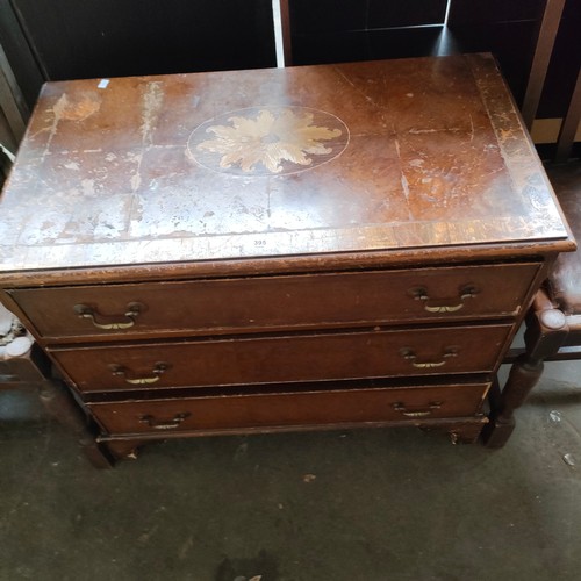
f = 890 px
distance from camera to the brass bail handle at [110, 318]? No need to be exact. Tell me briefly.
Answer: About 1.3 m from the camera.
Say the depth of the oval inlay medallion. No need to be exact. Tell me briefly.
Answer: Looks like 1.3 m.
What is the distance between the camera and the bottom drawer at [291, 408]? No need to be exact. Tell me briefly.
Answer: Estimated at 1.5 m.
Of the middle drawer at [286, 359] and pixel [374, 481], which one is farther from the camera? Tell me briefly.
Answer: pixel [374, 481]
